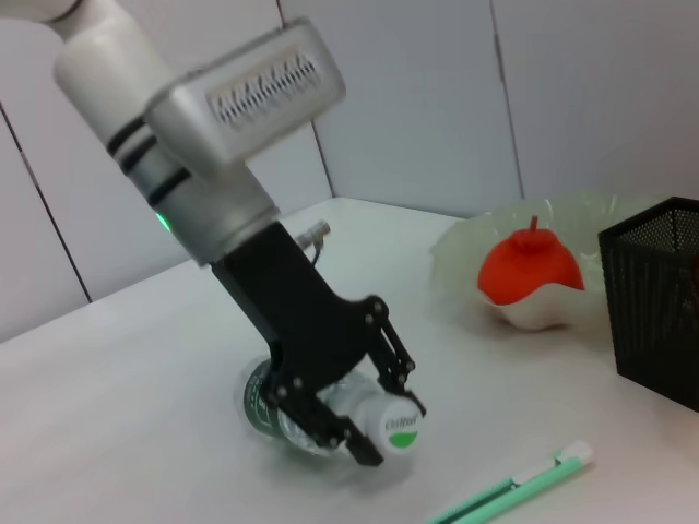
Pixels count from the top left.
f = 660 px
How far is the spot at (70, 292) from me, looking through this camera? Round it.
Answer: Around 36 in.
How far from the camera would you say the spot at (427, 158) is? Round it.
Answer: Around 34 in.
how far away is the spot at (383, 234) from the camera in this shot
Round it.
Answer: Around 34 in.
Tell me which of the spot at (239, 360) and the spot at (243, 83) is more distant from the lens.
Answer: The spot at (239, 360).
